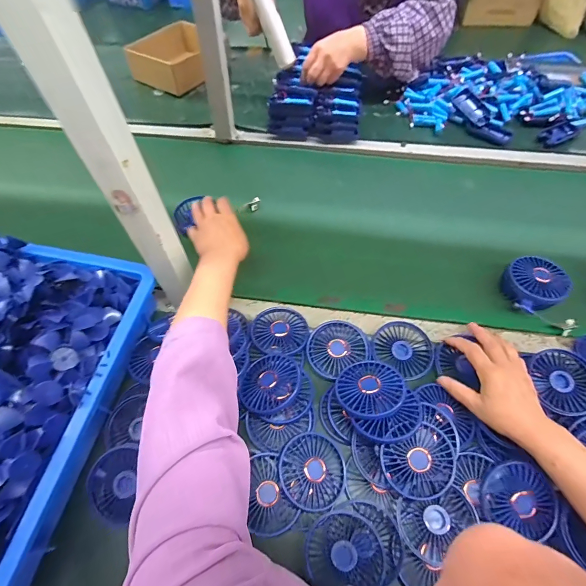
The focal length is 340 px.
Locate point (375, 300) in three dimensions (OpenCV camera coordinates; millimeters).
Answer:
(164, 17, 703)

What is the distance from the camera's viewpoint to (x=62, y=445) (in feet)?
1.232

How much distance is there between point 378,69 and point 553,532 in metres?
0.865

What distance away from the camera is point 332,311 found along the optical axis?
55.4 centimetres

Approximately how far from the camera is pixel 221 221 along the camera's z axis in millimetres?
523

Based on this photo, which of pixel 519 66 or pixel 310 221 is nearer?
pixel 310 221

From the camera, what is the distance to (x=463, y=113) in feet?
2.565

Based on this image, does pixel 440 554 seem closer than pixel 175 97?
Yes

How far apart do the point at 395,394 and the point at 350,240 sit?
35.9 centimetres

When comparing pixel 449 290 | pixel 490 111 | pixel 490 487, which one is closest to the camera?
pixel 490 487

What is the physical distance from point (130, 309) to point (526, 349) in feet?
1.909

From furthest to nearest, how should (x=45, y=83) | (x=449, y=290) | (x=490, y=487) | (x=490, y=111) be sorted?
(x=490, y=111) > (x=449, y=290) > (x=490, y=487) > (x=45, y=83)

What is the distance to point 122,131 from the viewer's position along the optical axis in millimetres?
323

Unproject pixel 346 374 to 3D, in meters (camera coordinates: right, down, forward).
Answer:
(0.072, 0.112, 0.467)

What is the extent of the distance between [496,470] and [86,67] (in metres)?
0.573

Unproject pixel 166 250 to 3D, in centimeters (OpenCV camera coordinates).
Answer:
(-16.0, -5.2, 43.1)

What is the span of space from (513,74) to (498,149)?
22.0cm

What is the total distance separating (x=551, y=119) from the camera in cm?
77.3

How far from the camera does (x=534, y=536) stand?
37.7 cm

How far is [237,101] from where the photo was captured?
2.808ft

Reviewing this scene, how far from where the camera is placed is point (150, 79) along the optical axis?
0.865 meters

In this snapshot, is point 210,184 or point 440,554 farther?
point 210,184

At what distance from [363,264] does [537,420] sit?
39.4 centimetres
